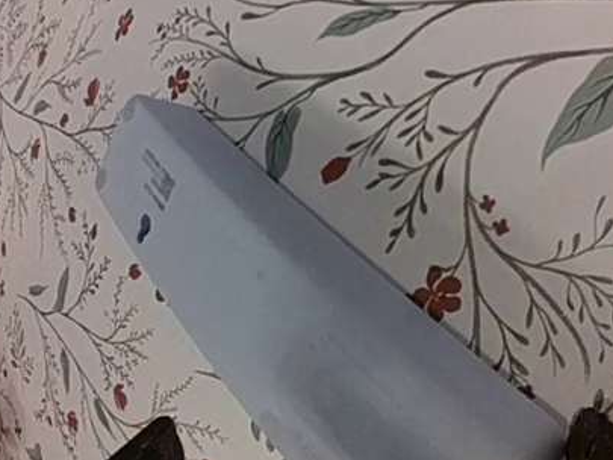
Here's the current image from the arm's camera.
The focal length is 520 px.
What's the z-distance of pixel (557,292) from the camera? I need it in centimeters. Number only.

10.7

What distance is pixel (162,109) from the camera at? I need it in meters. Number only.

0.168

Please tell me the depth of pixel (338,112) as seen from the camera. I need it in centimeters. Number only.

15.0

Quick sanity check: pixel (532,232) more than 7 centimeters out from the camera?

yes

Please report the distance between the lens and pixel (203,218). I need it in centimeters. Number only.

13.9

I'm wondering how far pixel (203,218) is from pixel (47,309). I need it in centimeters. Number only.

17.2

